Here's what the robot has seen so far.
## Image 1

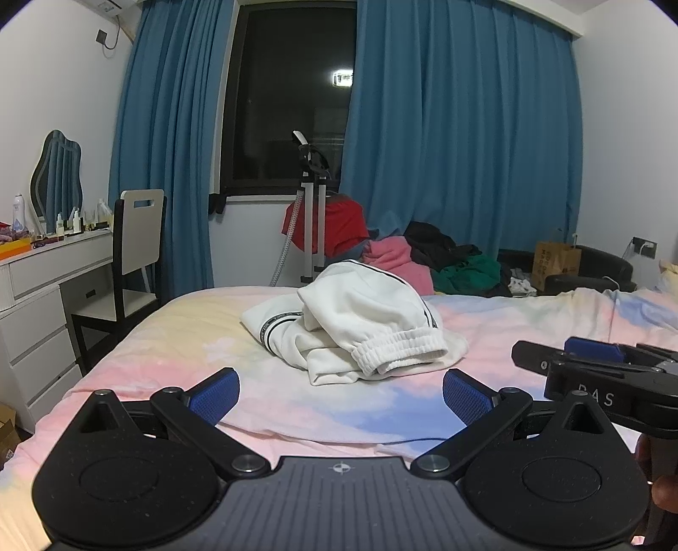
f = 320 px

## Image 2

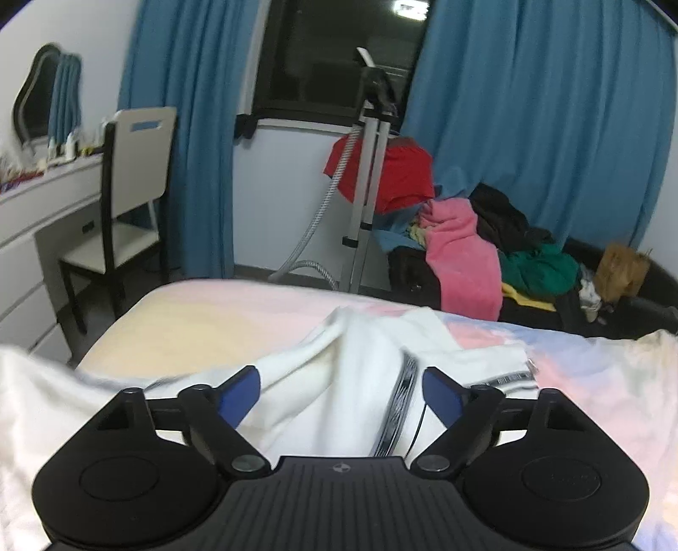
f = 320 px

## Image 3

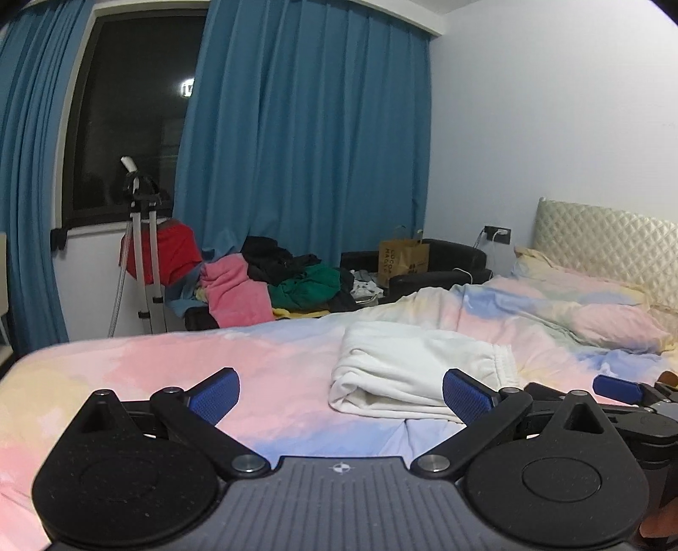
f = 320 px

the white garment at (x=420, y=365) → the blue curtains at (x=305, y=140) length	155.8 centimeters.
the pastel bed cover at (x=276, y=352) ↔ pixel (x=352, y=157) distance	149.3 centimeters.
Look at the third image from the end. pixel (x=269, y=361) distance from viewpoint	51.9 centimeters.
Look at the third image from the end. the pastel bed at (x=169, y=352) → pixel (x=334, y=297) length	31.8 centimeters.
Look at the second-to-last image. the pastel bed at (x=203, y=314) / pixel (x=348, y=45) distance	156.3 centimeters.
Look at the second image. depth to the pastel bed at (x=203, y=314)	42.2 centimeters.
